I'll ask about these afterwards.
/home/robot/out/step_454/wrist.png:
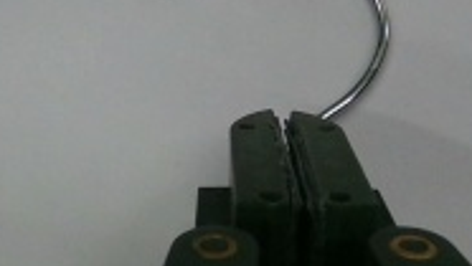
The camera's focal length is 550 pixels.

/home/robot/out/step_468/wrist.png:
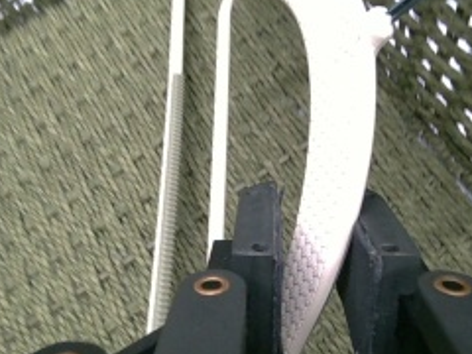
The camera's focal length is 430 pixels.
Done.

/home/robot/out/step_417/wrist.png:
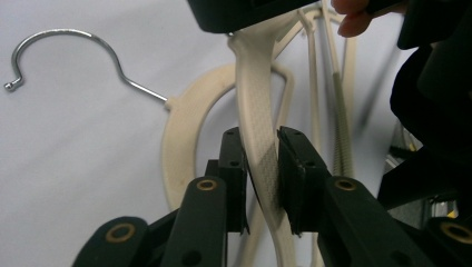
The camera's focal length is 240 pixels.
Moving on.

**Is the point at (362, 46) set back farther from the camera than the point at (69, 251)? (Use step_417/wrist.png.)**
yes

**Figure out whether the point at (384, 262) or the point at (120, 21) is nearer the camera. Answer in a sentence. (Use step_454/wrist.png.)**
The point at (120, 21) and the point at (384, 262) differ in depth, and the closer of them is the point at (384, 262).

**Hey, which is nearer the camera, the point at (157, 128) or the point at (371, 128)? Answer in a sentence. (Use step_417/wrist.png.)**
Of the point at (371, 128) and the point at (157, 128), the one nearer the lens is the point at (157, 128).

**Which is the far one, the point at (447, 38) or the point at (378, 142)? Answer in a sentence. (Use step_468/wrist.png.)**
As for the point at (447, 38) and the point at (378, 142), the farther away is the point at (378, 142).

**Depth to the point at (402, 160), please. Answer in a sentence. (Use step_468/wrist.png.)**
Relative to the camera, the point at (402, 160) sits at a depth of 194 mm.

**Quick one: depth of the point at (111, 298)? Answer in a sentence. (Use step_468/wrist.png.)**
Measured from the camera, the point at (111, 298) is 198 mm away.

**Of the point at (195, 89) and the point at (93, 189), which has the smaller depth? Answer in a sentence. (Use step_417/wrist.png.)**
The point at (195, 89) and the point at (93, 189) differ in depth, and the closer of them is the point at (93, 189).

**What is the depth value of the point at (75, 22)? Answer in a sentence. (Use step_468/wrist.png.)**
The range from the camera to the point at (75, 22) is 268 mm.

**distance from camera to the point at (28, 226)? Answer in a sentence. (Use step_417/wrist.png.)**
The camera is separated from the point at (28, 226) by 95 mm.

